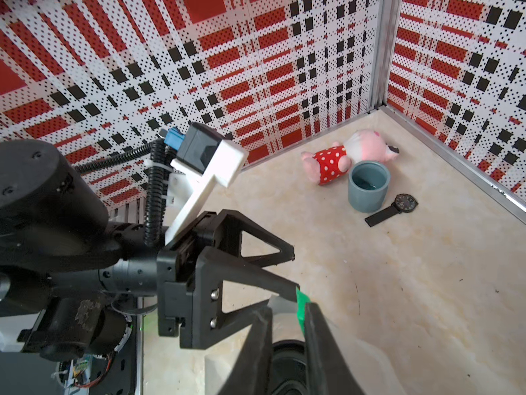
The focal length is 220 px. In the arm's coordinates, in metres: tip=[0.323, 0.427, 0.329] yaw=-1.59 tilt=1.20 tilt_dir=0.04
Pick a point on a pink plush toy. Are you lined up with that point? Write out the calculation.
Pink plush toy: pixel (341, 156)
Going straight down, the gripper lands at: (318, 386)
Error right in the image ≈ 0.086 m
Error up in the image ≈ 0.358 m
Image right, in the arm's axes = (cos(yaw), sin(yaw)) = (cos(-1.59), sin(-1.59)) = (-0.019, -1.000)
Image up, in the arm's axes = (-sin(yaw), cos(yaw)) = (1.000, -0.019)
Move = error right × image right + error up × image up = 0.086 × (-0.019, -1.000) + 0.358 × (1.000, -0.019) = (0.356, -0.093) m
Goal = tip + move = (0.323, 0.427) + (0.356, -0.093) = (0.679, 0.334) m
Distance to move = √(0.356² + (-0.093)²) = 0.368 m
Lined up (within 0.02 m)? 0.368 ≥ 0.02, so no
